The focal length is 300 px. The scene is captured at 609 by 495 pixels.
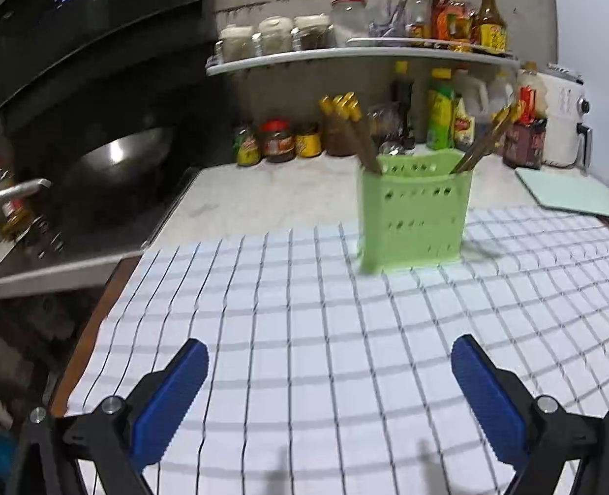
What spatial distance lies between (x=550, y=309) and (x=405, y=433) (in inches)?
9.40

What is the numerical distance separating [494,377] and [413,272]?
304mm

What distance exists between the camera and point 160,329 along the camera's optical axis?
33.5cm

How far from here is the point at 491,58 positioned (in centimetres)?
55.2

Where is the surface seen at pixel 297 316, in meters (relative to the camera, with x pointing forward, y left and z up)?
(0.332, 0.008, -0.076)

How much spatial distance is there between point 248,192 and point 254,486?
571 millimetres

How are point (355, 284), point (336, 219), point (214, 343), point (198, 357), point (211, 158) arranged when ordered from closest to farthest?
1. point (198, 357)
2. point (214, 343)
3. point (355, 284)
4. point (336, 219)
5. point (211, 158)

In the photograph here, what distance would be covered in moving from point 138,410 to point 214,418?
207 millimetres

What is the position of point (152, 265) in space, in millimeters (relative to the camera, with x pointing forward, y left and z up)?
(458, 254, -28)

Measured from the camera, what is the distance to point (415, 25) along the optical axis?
22.42 inches

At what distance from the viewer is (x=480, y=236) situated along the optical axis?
0.412 m

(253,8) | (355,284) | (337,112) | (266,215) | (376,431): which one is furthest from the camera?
(253,8)

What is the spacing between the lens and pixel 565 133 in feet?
1.838

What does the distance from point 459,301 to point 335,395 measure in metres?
0.180

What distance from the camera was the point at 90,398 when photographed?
0.821 ft

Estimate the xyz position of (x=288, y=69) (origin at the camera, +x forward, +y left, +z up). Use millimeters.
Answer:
(701, 51, 468)

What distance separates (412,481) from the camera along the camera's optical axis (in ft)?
0.554

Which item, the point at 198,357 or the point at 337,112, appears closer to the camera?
the point at 198,357

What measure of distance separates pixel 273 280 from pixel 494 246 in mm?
325

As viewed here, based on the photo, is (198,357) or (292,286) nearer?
(198,357)

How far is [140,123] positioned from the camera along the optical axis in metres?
0.728

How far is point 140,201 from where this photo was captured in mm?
646

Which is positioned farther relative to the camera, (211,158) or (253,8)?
(211,158)
